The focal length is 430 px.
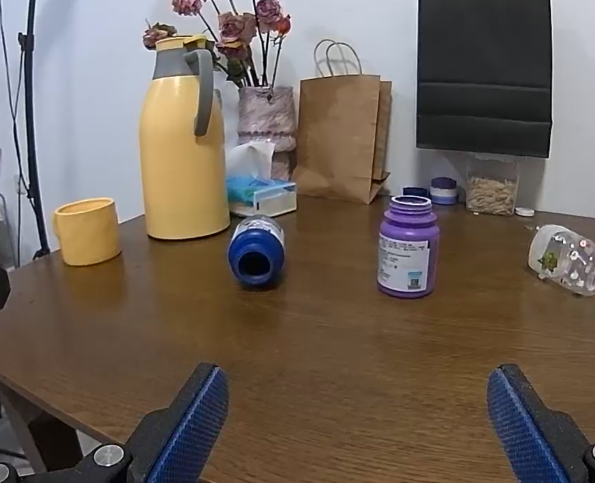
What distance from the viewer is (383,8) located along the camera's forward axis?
0.81m

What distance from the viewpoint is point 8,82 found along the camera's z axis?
1424 mm

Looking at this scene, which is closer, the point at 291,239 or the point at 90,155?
the point at 291,239

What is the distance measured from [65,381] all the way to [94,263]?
11.06 inches

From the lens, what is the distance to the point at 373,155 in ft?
2.73

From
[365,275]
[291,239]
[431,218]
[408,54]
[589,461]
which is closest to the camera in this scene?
[589,461]

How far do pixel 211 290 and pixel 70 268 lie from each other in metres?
0.24

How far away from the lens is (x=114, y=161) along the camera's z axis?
1.26 metres

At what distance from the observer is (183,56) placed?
1.931 feet

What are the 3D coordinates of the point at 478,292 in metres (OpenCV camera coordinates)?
(0.200, 0.056, 0.444)

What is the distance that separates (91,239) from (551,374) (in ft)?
1.85

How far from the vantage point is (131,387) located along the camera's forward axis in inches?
12.00

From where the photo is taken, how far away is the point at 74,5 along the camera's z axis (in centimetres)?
118.3

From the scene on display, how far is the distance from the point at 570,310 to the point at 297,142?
0.70 meters

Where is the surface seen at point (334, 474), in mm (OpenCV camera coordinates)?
(18, 134, 222)

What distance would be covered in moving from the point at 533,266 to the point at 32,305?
1.994 ft

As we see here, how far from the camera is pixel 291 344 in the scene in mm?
364

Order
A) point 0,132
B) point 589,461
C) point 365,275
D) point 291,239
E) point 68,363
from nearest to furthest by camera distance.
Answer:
point 589,461
point 68,363
point 365,275
point 291,239
point 0,132

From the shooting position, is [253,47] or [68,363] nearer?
[68,363]

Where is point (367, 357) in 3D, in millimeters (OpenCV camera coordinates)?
(56, 94, 337)

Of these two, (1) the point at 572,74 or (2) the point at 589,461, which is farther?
(1) the point at 572,74

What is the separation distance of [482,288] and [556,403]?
0.21m

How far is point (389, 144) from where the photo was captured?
2.977ft
